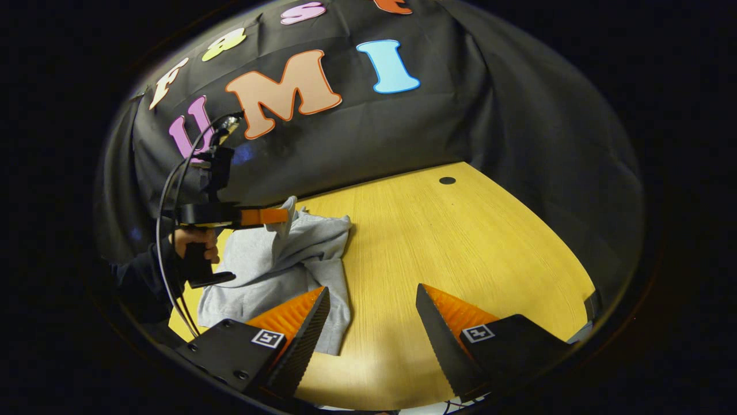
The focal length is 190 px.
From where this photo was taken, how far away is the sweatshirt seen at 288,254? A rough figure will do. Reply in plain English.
Along the camera's viewing axis, the sweatshirt seen at 288,254 is 0.36 m out.
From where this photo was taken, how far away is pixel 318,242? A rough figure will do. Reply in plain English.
Along the camera's viewing axis, pixel 318,242 is 0.39 m out.
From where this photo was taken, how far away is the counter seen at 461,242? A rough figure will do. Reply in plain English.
Along the camera's viewing axis, the counter seen at 461,242 is 0.33 m out.
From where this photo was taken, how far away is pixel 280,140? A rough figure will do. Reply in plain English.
Along the camera's viewing axis, pixel 280,140 is 0.57 m out.
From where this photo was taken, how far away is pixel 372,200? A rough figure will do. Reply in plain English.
Along the camera's viewing axis, pixel 372,200 is 0.56 m out.
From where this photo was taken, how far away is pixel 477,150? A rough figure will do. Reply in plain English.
Along the camera's viewing axis, pixel 477,150 is 0.62 m out.
